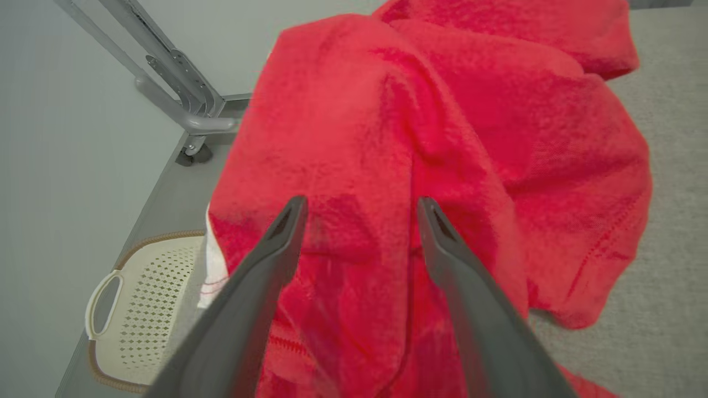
In this image, the depth of the red garment @ x=414, y=139 is roughly 120 millimeters.
In camera coordinates, the cream perforated basket @ x=138, y=309 has a depth of 497 millimeters.
The red garment @ x=414, y=139 and the cream perforated basket @ x=138, y=309 sit about 627 millimeters from each other.
Of the two, pixel x=71, y=88 and pixel x=628, y=49, the farther is pixel x=71, y=88.
